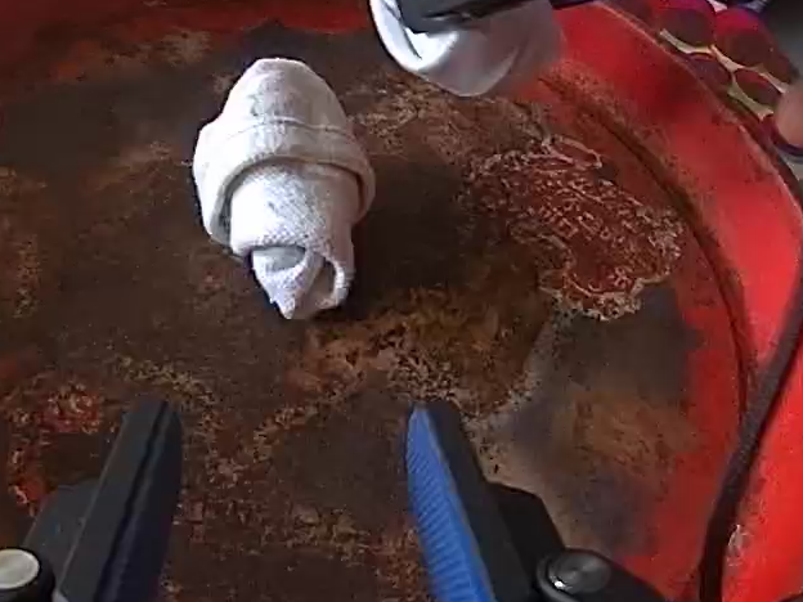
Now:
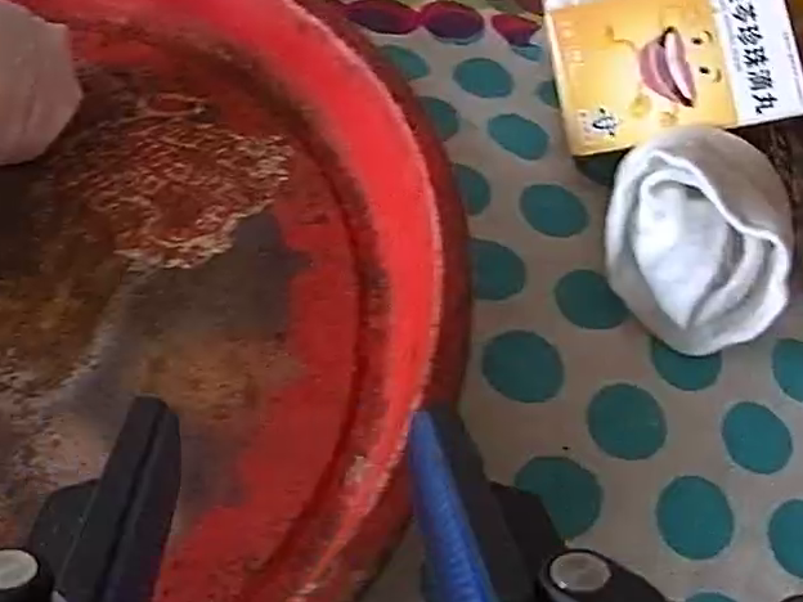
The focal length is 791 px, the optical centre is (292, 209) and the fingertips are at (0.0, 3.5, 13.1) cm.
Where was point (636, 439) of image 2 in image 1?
out of view
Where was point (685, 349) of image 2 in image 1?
out of view
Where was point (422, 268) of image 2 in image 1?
out of view
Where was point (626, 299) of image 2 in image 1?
out of view
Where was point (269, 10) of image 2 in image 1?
[681, 91]
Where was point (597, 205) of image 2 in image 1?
out of view
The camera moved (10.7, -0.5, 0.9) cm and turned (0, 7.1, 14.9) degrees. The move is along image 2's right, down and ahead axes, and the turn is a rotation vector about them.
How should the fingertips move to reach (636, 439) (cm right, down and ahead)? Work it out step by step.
In image 1: out of view, so can't triangulate
Depth ≈ 19.9 cm
Right of the camera ≈ 9.6 cm
Down from the camera ≈ 6.4 cm
From the fingertips = (right, down, depth) - fingertips = (9.6, 6.4, 19.9) - (0.0, 3.5, 13.1) = (9.6, 2.9, 6.8) cm
Between the fingers? no
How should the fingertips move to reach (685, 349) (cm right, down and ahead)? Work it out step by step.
In image 1: out of view, so can't triangulate
Depth ≈ 21.4 cm
Right of the camera ≈ 11.8 cm
Down from the camera ≈ 4.2 cm
From the fingertips = (right, down, depth) - fingertips = (11.8, 4.2, 21.4) - (0.0, 3.5, 13.1) = (11.8, 0.7, 8.3) cm
Between the fingers? no
